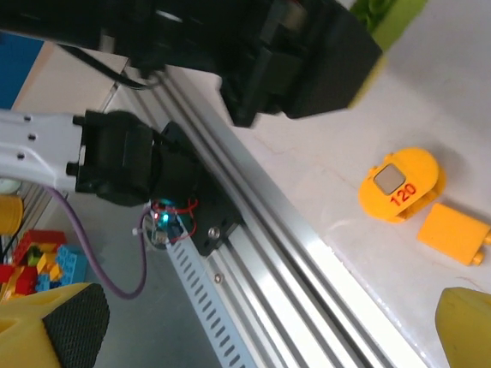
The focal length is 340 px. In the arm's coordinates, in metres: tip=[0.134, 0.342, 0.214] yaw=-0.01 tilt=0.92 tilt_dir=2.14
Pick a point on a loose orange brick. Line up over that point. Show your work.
Loose orange brick: at (456, 233)
Where the gripper would land: (425, 283)
Offset right in the image ≈ 0.027 m
Offset up in the image ≈ 0.035 m
Image right, in the arm's axes = (cos(yaw), sin(yaw)) = (cos(-0.01), sin(-0.01)) = (1.000, -0.010)
Image up, in the arm's axes = (-sin(yaw), cos(yaw)) = (0.010, 1.000)
Move = offset right × image right + offset up × image up = 0.027 × (1.000, -0.010) + 0.035 × (0.010, 1.000) = (0.027, 0.035) m
Target = tip + move = (0.134, 0.342) + (0.027, 0.035) = (0.161, 0.377) m
Distance to move = √(0.027² + 0.035²) = 0.044 m
Lined up before moving (within 0.02 m)? 0.044 ≥ 0.02, so no
